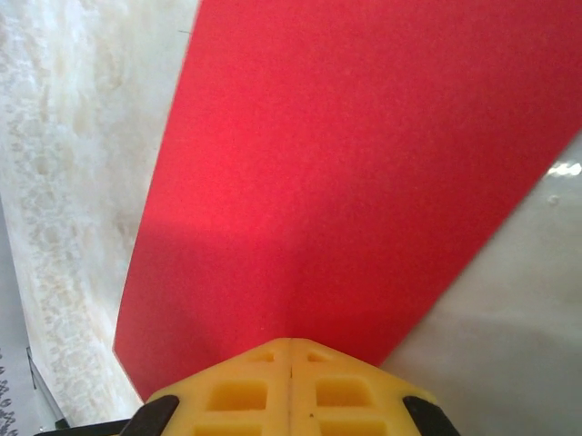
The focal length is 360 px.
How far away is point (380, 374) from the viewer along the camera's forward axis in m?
0.071

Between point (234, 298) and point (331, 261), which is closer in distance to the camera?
point (331, 261)

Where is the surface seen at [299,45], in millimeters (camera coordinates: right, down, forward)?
(2, -44, 89)

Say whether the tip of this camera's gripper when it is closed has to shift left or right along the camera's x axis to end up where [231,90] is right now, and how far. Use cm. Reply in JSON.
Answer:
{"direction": "left", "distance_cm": 1.9}

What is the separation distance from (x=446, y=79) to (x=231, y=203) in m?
0.074

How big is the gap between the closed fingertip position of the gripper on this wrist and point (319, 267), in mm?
24

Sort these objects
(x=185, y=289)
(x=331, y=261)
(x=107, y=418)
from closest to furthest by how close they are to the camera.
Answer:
(x=331, y=261) < (x=185, y=289) < (x=107, y=418)

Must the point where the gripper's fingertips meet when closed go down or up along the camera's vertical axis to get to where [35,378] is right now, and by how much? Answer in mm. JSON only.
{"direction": "down", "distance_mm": 208}

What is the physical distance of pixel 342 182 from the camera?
89 mm

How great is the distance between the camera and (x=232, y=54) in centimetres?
10.6

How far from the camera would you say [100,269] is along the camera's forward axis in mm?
232

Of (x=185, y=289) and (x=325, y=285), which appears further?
(x=185, y=289)

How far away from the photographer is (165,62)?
0.135 meters

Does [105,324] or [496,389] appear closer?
[496,389]

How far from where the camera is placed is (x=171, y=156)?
13.7 cm

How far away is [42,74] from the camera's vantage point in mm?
249

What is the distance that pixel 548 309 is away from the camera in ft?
0.203

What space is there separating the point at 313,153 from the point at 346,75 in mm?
21

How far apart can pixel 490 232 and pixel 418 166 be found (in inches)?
0.76

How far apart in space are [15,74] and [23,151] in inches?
2.74

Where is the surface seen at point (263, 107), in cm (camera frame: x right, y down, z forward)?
(-0.8, -3.3, 10.2)

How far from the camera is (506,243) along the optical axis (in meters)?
0.065

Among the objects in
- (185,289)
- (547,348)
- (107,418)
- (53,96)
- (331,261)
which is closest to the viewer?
(547,348)

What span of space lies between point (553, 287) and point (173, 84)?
131 mm

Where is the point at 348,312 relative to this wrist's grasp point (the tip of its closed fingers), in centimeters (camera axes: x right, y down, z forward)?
(1.4, -1.1, 0.0)

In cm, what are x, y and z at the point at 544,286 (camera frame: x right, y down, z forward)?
(4.4, 1.1, 6.2)

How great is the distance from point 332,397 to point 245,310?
0.186 feet
